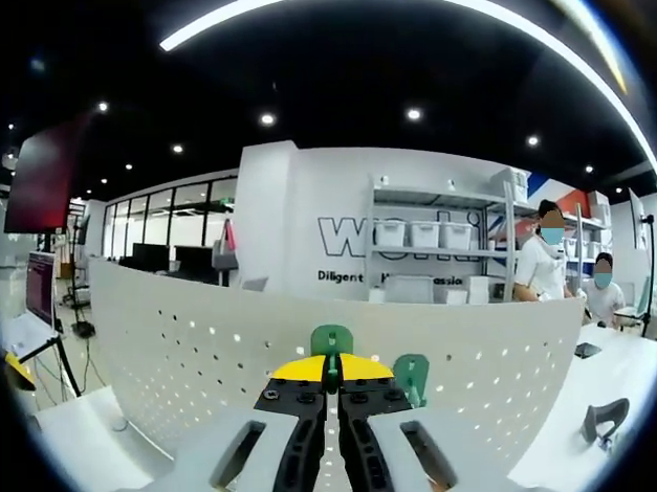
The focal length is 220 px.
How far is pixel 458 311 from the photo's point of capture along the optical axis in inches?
4.88

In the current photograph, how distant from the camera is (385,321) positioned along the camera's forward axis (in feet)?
0.436

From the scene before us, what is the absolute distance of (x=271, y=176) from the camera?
2.500 metres

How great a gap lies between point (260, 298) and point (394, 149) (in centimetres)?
286.3

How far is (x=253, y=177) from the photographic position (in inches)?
100.11

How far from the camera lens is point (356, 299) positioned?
2.497 meters

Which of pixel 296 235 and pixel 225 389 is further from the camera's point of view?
pixel 296 235

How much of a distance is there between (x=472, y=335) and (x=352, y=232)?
8.062 feet

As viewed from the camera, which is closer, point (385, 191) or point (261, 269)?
point (385, 191)

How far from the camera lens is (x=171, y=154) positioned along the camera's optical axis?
129.68 inches

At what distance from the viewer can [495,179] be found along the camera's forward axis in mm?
2089

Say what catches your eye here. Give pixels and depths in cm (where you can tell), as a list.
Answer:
- plate (182, 350): 16.3 cm
- green hook assembly (332, 338): 11.7 cm
- grey hook (605, 418)

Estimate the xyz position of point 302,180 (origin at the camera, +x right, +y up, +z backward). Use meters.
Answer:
(-0.331, 0.827, -2.704)

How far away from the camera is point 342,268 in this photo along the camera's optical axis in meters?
2.554

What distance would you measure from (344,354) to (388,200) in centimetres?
234.0

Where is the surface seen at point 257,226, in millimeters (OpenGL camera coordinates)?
(-828, 228, -2484)

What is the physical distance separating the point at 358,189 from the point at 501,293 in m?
2.178

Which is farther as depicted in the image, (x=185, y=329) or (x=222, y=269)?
(x=222, y=269)
